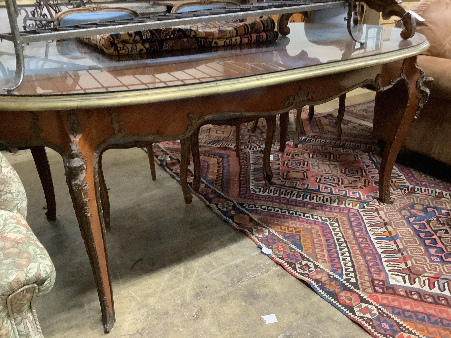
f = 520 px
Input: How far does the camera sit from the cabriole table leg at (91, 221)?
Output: 1.79 m
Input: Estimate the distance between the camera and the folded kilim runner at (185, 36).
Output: 2.06 m
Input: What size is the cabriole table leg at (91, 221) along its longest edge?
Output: 0.65 m
